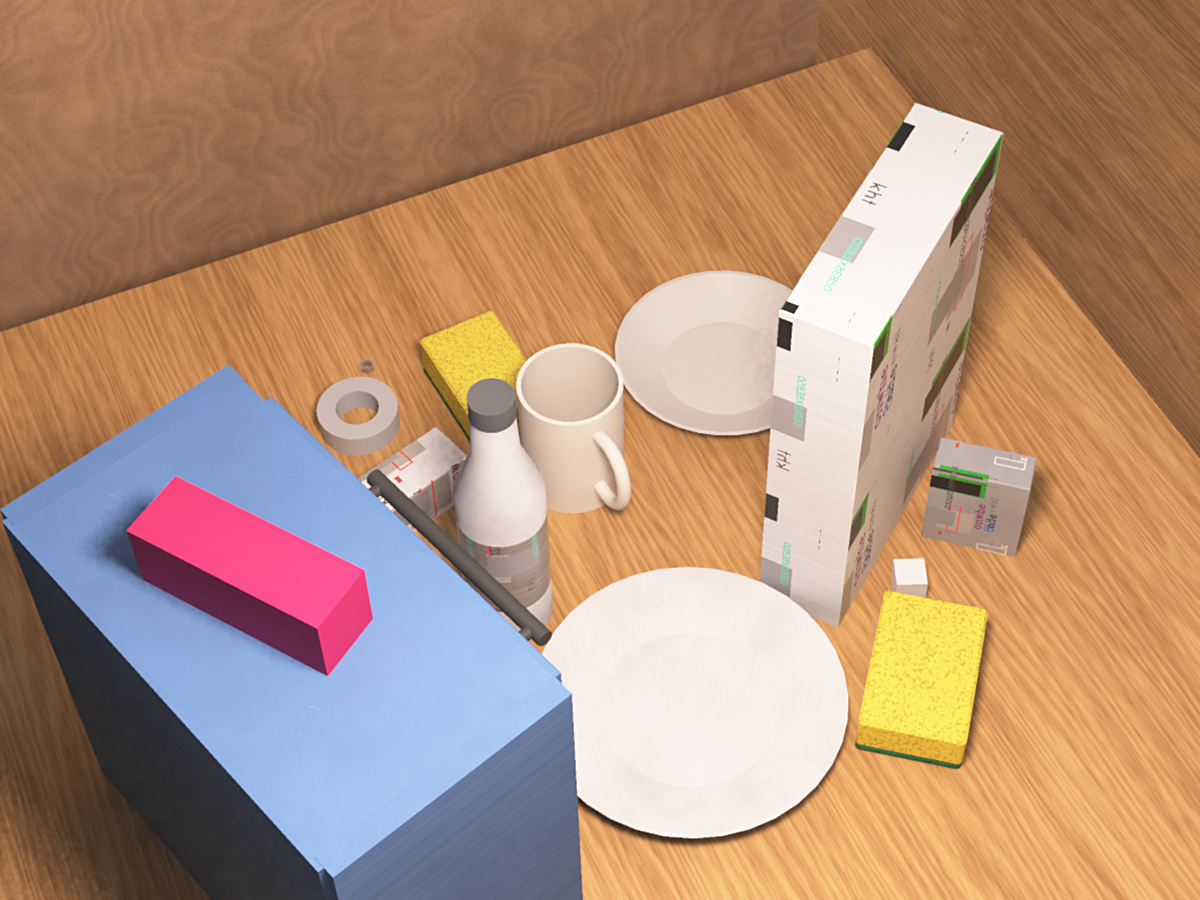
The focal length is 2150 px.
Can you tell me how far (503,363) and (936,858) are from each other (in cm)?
48.3

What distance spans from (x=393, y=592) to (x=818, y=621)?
415 millimetres

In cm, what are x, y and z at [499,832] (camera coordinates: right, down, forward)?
(-5.5, 20.8, 116.7)

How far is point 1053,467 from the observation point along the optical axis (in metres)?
1.564

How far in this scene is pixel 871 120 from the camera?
1.793 meters

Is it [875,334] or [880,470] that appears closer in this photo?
[875,334]

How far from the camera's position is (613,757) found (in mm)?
1415

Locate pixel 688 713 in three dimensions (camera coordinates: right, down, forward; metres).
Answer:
(0.059, 0.176, 1.437)

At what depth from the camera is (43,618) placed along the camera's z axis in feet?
4.170

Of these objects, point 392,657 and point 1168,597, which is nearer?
point 392,657

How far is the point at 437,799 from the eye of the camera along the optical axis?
109.0 cm

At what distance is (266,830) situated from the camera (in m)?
1.106

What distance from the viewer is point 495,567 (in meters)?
1.406

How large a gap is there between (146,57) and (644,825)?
72.9 cm

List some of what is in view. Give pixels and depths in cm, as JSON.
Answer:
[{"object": "sponge", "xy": [922, 680], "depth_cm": 141.4}, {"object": "plate", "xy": [704, 351], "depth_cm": 163.4}]

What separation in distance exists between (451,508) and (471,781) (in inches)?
18.36

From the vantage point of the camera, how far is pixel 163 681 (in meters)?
1.135
